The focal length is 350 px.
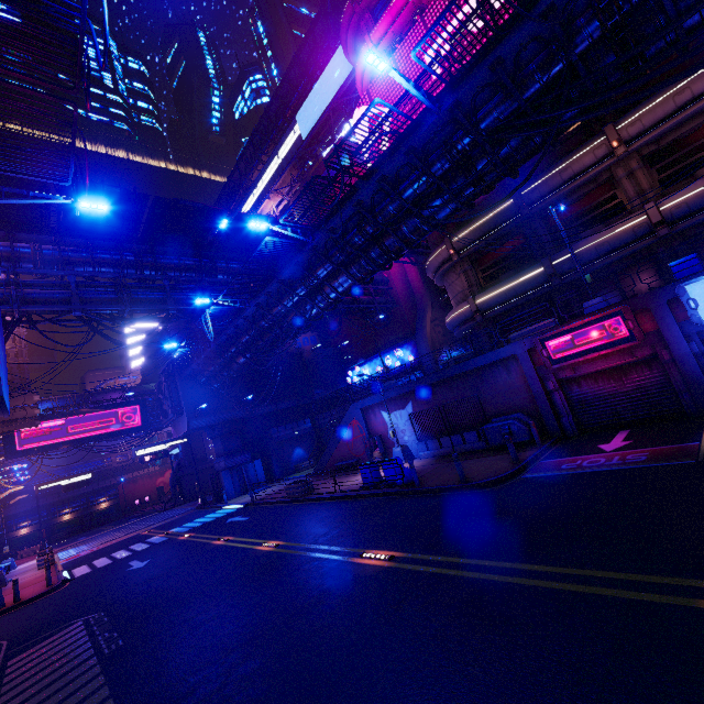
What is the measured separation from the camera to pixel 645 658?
13.3 ft

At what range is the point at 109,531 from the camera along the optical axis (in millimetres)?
41156

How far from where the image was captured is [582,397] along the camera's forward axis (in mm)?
16078

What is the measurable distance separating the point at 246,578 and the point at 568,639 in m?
9.32

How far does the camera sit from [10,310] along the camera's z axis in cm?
1847

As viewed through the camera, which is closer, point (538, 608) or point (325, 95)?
point (538, 608)

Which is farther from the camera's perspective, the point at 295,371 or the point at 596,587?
the point at 295,371

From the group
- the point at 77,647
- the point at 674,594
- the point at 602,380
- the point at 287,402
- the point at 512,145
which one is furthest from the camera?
the point at 287,402

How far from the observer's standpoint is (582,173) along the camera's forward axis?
19.2m

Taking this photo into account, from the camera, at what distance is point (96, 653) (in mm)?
8875

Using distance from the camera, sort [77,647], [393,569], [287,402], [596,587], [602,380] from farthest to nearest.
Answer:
[287,402]
[602,380]
[77,647]
[393,569]
[596,587]

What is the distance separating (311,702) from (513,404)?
617 inches

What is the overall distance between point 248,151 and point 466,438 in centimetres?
5353

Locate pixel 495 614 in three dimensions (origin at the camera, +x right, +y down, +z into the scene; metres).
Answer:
(2.30, 4.20, 5.63)

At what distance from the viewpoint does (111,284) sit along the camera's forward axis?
22.4m

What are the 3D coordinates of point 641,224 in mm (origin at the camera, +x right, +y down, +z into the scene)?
(14243, -6243, 17297)

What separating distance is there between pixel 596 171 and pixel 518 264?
614cm

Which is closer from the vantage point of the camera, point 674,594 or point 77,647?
point 674,594

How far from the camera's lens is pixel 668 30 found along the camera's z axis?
896cm

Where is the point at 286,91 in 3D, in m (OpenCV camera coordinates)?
(-8.58, -34.11, 46.16)

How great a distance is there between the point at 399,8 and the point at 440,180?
23.0 metres

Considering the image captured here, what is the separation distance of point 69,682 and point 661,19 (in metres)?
21.6

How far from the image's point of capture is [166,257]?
80.4 ft
